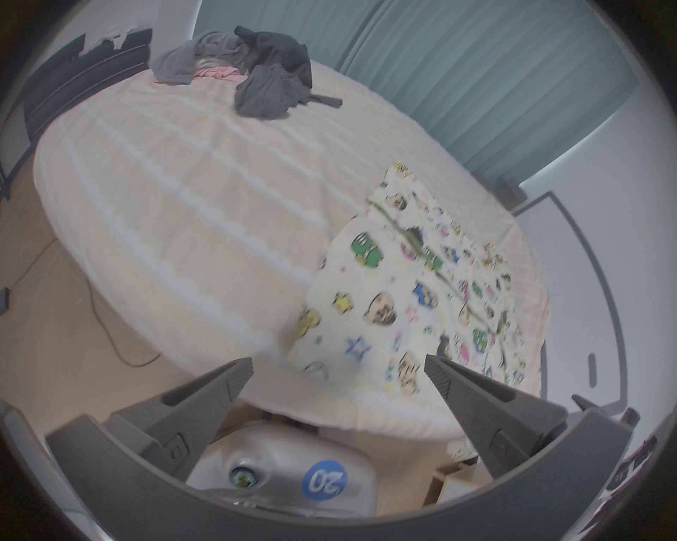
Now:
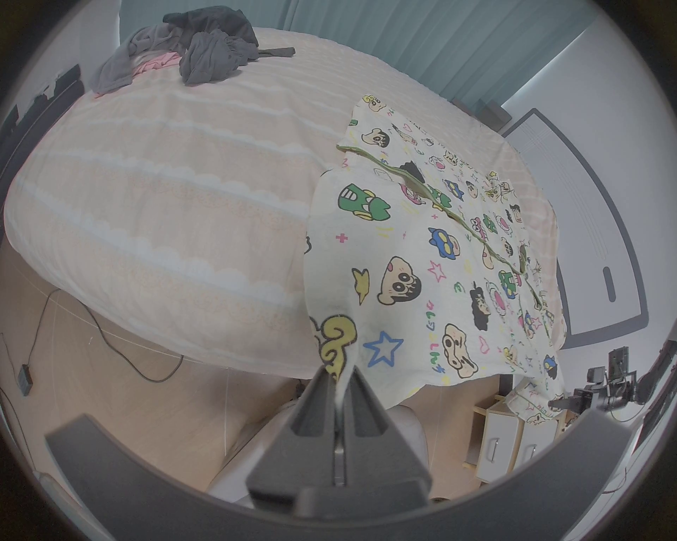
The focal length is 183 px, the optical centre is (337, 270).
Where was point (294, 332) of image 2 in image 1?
[276, 376]
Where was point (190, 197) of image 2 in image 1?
[217, 240]
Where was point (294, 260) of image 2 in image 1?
[289, 320]
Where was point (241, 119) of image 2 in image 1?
[276, 171]
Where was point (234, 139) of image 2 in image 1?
[265, 192]
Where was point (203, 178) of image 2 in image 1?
[232, 225]
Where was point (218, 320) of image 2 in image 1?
[218, 351]
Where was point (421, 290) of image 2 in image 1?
moved
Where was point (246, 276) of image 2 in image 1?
[249, 324]
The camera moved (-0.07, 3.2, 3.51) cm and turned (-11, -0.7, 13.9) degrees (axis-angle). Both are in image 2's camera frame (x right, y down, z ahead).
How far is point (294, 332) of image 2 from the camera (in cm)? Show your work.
Same point in image 1: (276, 376)
Lens distortion: too large to triangulate
Depth by eye ≈ 13.2 cm
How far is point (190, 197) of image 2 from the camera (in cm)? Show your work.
Same point in image 1: (217, 240)
Lens distortion: too large to triangulate
Depth by eye ≈ 12.4 cm
